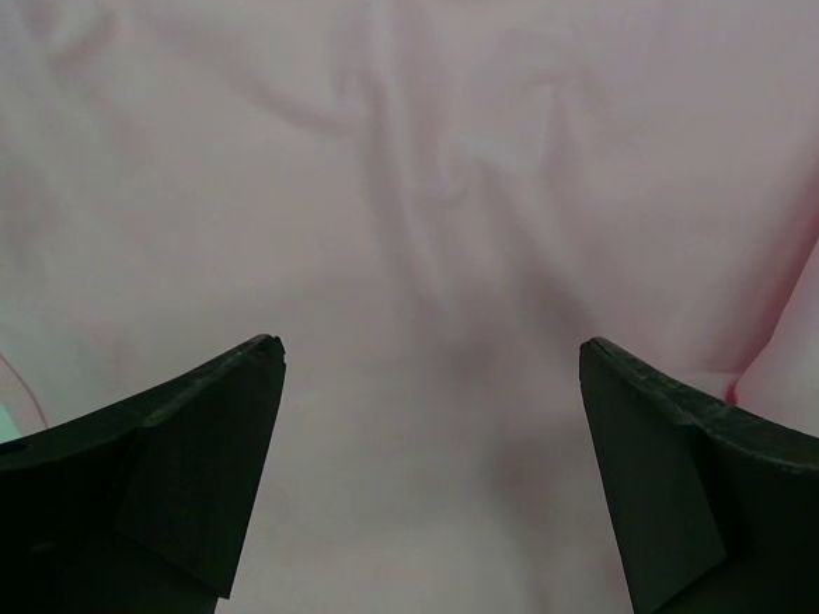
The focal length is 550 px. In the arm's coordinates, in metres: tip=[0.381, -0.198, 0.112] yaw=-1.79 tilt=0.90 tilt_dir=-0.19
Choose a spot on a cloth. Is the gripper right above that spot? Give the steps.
Cloth: at (438, 164)
Going straight down, the gripper lands at: (447, 324)
Offset right in the picture ≈ -0.003 m
Offset up in the picture ≈ 0.069 m
Picture right, in the arm's axes = (cos(yaw), sin(yaw)) = (cos(-1.79), sin(-1.79)) = (-0.217, -0.976)
Picture up, in the arm's axes = (-sin(yaw), cos(yaw)) = (0.976, -0.217)
Move = offset right × picture right + offset up × picture up = -0.003 × (-0.217, -0.976) + 0.069 × (0.976, -0.217) = (0.068, -0.012) m
New position = tip + move = (0.381, -0.198) + (0.068, -0.012) = (0.449, -0.210) m
Length of the move = √(0.068² + (-0.012)²) = 0.069 m
Lined up (within 0.02 m)? 0.069 ≥ 0.02, so no
